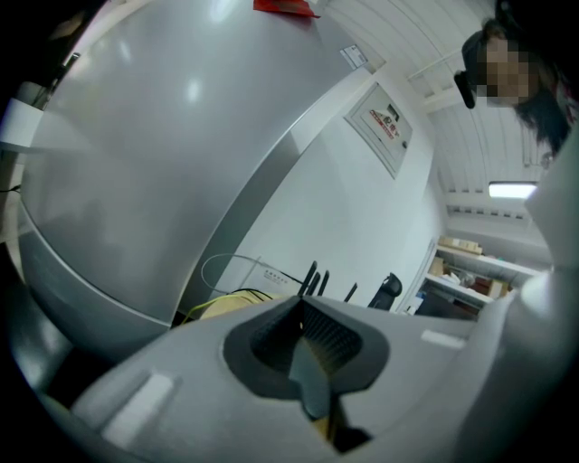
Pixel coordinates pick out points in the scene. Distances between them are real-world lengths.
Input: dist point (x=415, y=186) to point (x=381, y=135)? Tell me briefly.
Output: About 45.5 centimetres, straight-line.
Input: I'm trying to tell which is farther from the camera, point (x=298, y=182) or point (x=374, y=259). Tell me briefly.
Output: Point (x=374, y=259) is deeper.
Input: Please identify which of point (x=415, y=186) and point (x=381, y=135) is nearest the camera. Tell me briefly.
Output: Looks like point (x=381, y=135).
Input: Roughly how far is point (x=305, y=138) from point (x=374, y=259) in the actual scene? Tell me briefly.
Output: approx 72.3 centimetres
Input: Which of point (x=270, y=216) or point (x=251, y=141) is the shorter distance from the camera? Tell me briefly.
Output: I'd say point (x=251, y=141).
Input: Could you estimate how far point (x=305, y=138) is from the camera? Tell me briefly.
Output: About 51.2 centimetres.
